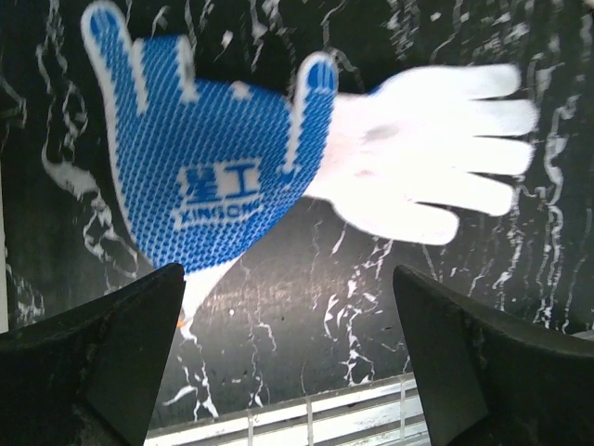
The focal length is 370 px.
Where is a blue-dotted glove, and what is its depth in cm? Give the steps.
Position in the image: (213, 158)
Opposite edges: (107, 128), (313, 177)
Span in pixels = √((313 - 107)² + (177 - 128)²) = 212 px
Real span ≈ 11.7 cm
Depth = focal length · real span / span in pixels = 370 · 11.7 / 212 = 20.4 cm
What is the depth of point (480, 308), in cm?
9.6
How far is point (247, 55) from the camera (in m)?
0.224
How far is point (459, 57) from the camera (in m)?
0.275
